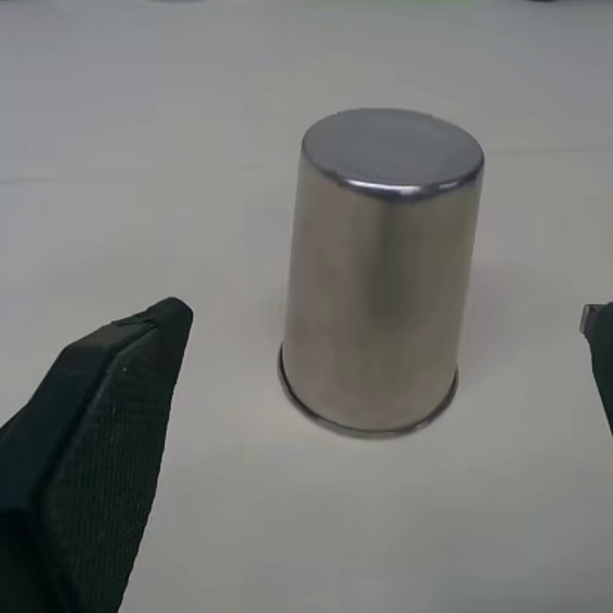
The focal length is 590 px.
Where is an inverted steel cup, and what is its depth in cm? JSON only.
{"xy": [380, 278], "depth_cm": 16.7}
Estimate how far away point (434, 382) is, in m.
0.193
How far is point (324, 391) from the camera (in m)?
0.192
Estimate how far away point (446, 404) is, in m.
0.201
